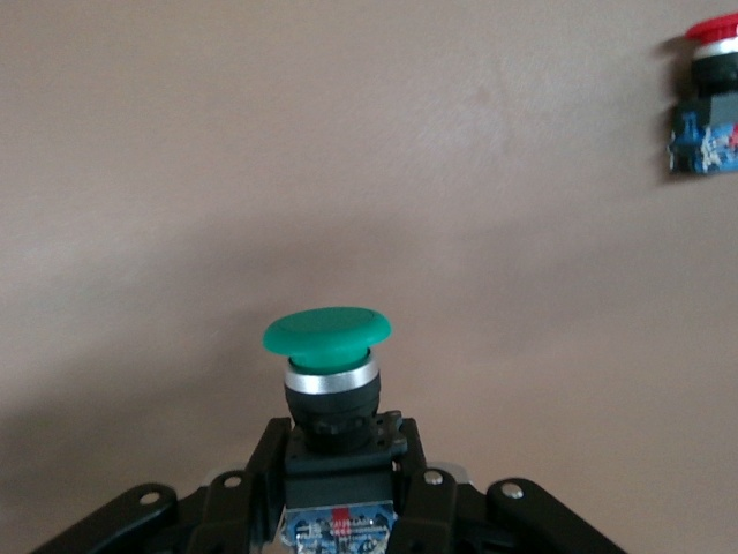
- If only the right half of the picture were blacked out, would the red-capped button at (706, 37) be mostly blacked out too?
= yes
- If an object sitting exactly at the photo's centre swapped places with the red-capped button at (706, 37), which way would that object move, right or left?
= right
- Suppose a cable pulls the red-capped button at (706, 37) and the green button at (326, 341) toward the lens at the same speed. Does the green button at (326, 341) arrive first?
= yes
